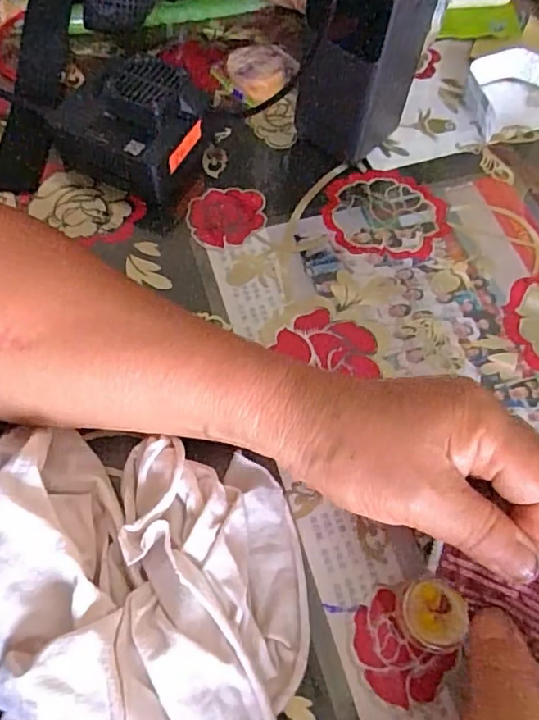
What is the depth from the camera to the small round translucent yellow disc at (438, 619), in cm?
23.6
